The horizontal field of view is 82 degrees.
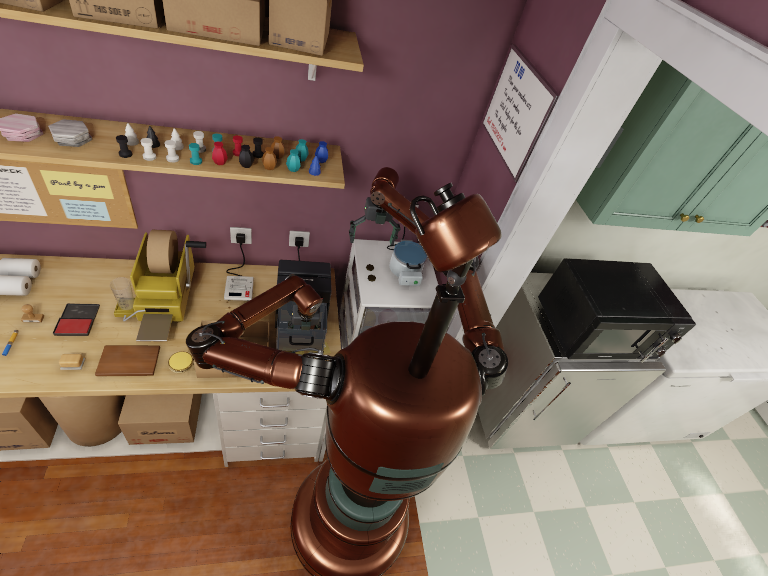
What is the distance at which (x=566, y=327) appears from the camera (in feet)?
6.174

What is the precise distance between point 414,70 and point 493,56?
263mm

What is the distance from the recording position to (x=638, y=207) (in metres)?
1.636

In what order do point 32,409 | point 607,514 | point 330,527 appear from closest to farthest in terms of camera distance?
point 330,527
point 32,409
point 607,514

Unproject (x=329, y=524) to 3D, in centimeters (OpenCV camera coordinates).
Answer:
(-20.1, 87.2, 162.5)

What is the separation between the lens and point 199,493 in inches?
79.90

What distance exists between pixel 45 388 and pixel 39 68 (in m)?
0.982

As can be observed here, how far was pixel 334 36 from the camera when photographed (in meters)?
1.277

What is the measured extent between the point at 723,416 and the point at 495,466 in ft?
4.406

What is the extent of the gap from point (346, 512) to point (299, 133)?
1.344 m

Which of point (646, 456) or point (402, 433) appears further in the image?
point (646, 456)

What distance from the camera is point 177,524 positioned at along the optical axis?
6.333ft

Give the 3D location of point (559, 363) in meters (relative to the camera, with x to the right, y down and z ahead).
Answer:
(0.745, 0.320, 1.870)

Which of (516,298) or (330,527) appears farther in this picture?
(516,298)

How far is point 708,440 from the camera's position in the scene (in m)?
2.805

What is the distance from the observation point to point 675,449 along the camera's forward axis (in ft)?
8.890

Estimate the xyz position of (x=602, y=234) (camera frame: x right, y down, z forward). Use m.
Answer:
(1.065, -0.261, 2.149)

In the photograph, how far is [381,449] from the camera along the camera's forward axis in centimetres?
107.5

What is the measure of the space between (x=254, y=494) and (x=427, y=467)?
4.208 feet

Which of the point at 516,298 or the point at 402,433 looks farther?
the point at 516,298

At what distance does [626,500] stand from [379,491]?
74.78 inches

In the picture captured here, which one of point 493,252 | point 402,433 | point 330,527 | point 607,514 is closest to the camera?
point 402,433

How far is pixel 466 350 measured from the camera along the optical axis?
3.984 ft
